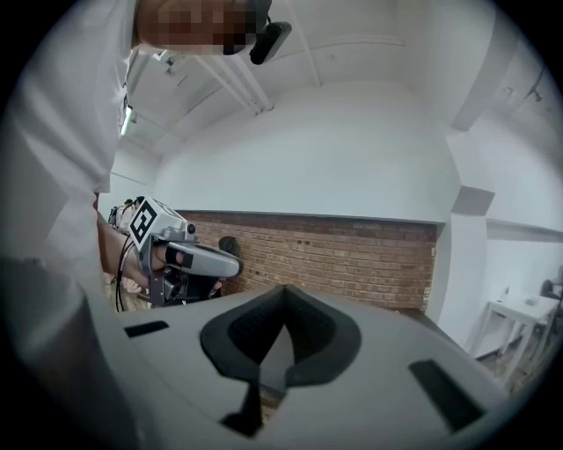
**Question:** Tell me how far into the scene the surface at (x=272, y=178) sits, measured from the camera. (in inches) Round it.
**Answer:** 47 inches

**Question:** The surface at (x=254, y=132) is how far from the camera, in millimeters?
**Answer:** 1432 millimeters

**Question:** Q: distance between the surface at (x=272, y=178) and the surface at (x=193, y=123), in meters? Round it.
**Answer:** 2.49 meters

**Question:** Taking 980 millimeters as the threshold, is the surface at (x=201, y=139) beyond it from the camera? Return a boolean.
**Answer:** True

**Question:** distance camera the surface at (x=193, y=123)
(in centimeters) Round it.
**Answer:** 200 centimeters

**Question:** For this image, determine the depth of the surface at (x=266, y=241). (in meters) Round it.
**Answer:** 1.27 meters

